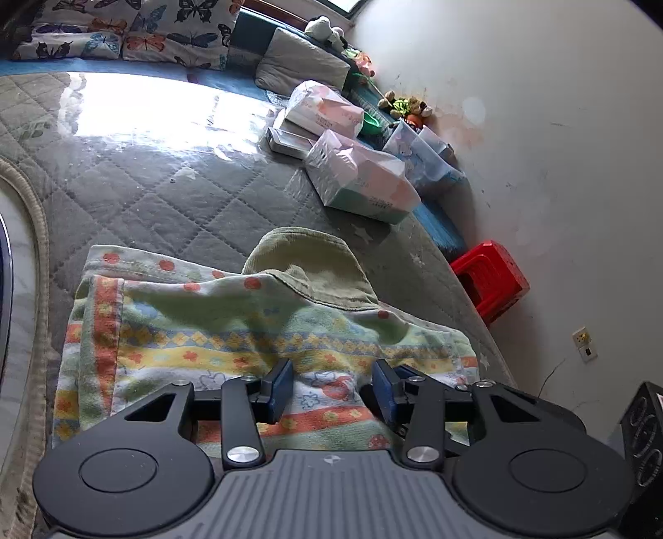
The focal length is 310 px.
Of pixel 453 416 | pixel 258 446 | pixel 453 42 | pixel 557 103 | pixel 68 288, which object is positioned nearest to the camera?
pixel 258 446

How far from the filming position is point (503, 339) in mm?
1484

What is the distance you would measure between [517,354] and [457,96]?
5.113 feet

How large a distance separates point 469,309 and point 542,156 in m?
1.425

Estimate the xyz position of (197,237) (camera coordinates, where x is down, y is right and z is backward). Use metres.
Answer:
(-0.038, -0.094, -0.197)

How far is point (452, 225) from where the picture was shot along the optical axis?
64.15 inches

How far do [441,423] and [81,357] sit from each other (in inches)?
5.60

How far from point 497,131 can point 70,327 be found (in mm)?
1884

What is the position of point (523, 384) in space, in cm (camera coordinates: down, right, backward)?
(50.0, 103.5, -138.9)

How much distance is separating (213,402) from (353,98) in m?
2.212

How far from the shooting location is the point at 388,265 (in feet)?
1.062

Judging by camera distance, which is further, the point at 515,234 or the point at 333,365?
the point at 515,234

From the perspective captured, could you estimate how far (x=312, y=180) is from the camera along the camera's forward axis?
0.329 metres

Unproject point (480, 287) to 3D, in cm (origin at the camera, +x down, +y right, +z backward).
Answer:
(-2.2, 65.7, -127.0)

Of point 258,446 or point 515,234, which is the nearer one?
point 258,446

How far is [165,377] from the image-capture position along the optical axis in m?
0.119

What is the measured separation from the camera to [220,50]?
116.7 centimetres

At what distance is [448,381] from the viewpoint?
0.794 ft

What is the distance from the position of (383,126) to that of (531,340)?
1482 millimetres

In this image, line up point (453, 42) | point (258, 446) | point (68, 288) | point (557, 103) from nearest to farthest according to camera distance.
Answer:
point (258, 446), point (68, 288), point (557, 103), point (453, 42)

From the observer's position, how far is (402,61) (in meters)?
1.731

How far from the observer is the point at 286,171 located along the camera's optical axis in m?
0.316
